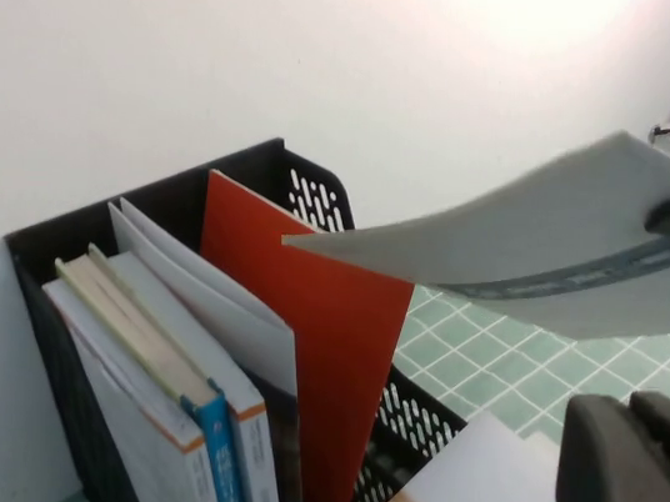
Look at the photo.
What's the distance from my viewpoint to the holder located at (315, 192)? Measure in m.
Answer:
About 0.664 m
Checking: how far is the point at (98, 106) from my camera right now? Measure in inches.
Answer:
About 21.5 in
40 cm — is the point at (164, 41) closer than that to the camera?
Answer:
No
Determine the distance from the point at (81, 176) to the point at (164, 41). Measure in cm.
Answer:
About 11.6 cm
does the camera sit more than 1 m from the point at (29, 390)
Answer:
No
